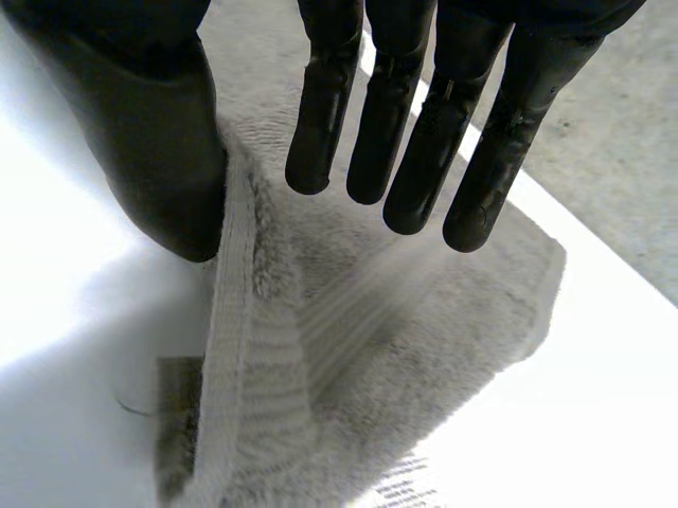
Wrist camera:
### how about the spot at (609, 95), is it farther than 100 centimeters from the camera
No.

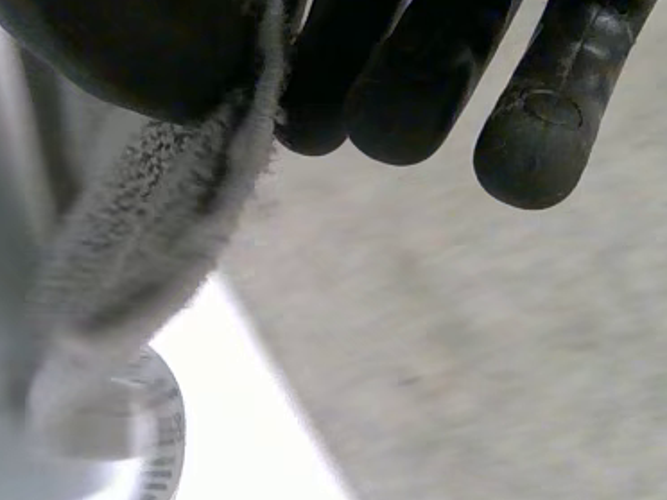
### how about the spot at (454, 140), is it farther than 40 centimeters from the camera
Yes.

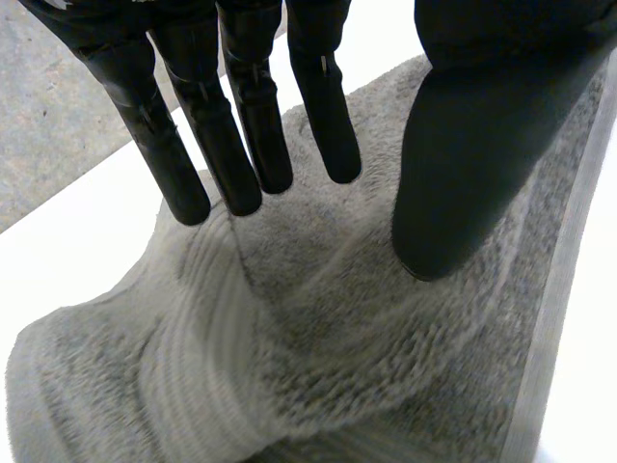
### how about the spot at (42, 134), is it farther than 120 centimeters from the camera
No.

